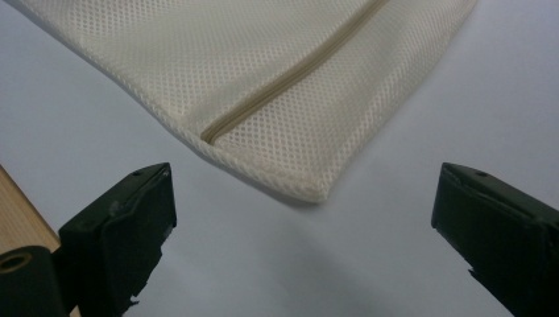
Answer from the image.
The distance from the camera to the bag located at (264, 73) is 200 millimetres.
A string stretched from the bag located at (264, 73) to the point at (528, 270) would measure 174 millimetres.
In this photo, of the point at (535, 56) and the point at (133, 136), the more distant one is the point at (535, 56).
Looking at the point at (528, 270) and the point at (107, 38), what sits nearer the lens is the point at (528, 270).
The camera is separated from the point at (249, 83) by 193 millimetres.
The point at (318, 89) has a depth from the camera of 196 millimetres.
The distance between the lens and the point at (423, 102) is 206 millimetres.
